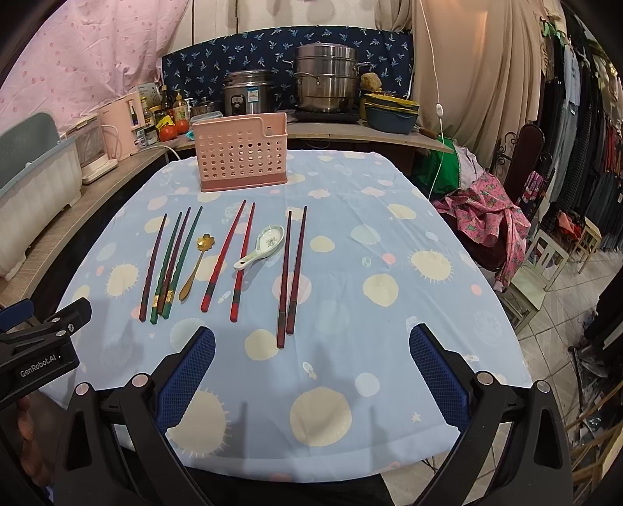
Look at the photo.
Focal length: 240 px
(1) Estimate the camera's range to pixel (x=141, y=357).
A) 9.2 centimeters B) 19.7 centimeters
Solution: B)
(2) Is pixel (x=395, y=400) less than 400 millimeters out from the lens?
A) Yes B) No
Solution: A)
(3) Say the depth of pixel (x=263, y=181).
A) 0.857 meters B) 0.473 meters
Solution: B)
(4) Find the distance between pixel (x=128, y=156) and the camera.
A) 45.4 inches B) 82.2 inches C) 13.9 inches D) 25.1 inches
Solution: D)
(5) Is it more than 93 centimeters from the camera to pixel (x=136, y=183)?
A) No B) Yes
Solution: A)
